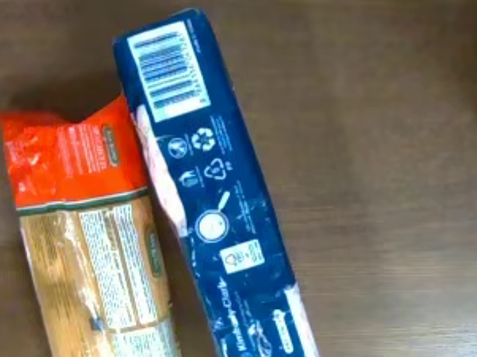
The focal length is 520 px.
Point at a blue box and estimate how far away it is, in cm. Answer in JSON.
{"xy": [171, 65], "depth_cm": 26.7}
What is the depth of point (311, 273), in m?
0.362
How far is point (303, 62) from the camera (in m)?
0.348
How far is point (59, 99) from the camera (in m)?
0.336
